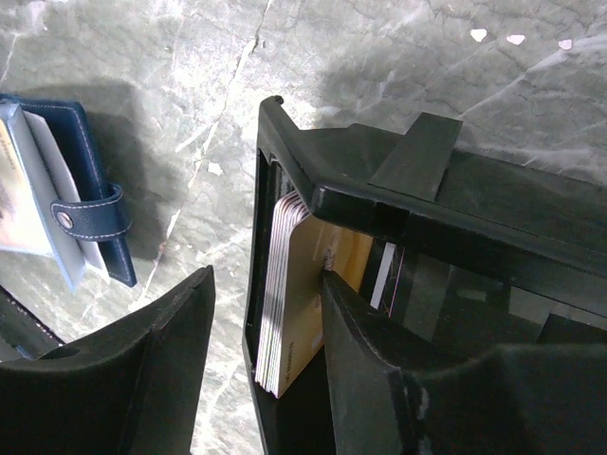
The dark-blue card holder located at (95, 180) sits 8 inches from the camera.
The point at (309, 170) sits 3 inches from the camera.
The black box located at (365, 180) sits 3 inches from the camera.
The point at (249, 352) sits 6 inches from the camera.
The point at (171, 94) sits 7 inches from the camera.
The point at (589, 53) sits 5 inches from the camera.
